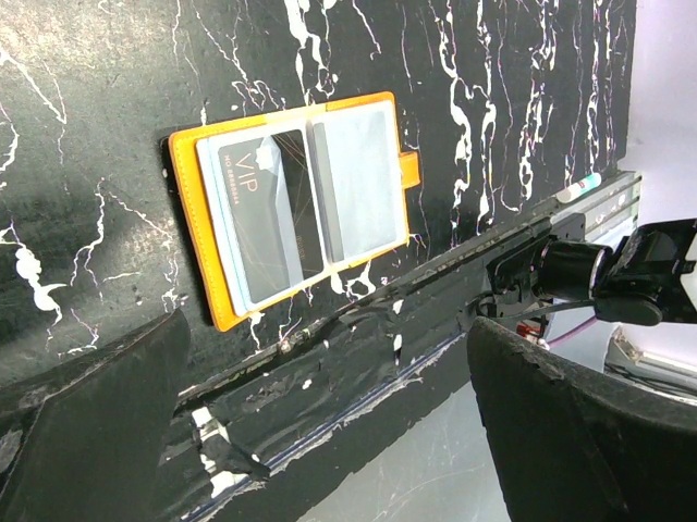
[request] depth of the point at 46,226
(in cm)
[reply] 19.0 centimetres
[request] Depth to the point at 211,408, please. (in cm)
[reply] 26.4 centimetres
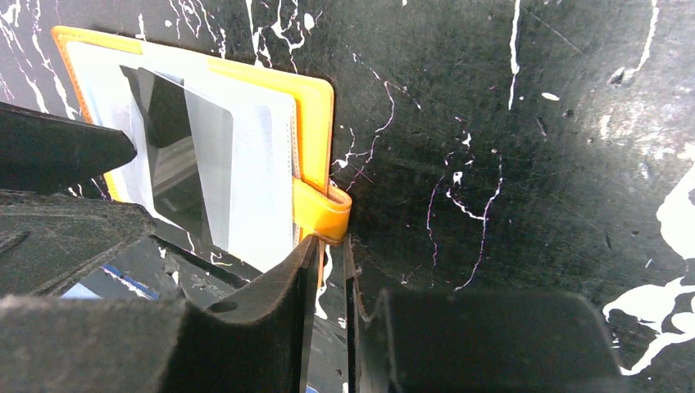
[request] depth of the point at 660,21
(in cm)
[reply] 8.0 centimetres
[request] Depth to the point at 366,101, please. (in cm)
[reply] 12.3 centimetres
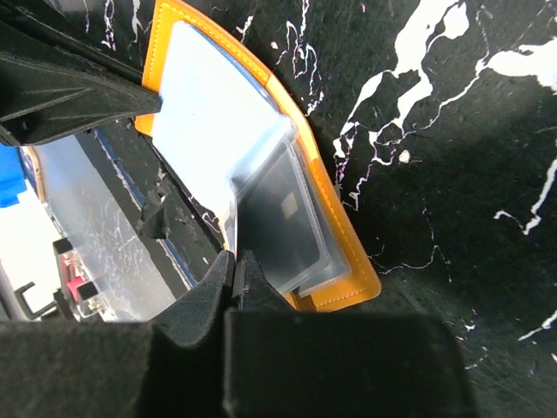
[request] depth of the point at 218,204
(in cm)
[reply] 21.2 centimetres
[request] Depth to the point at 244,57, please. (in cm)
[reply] 16.1 centimetres
